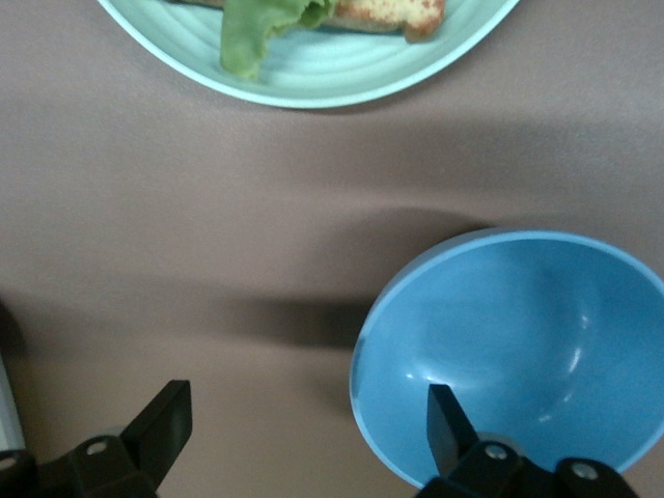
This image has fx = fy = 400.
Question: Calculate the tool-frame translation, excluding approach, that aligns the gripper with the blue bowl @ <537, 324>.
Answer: Right: 11.6 centimetres / up: 2.1 centimetres.

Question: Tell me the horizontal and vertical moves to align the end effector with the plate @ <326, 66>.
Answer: Right: 0.6 centimetres / up: 14.1 centimetres.

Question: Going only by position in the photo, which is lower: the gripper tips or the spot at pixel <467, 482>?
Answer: The spot at pixel <467, 482>.

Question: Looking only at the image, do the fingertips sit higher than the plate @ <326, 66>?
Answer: No.

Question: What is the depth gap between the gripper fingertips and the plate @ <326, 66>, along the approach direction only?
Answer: Approx. 1.9 centimetres.

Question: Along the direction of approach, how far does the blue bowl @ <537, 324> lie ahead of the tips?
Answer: Approx. 4.8 centimetres.

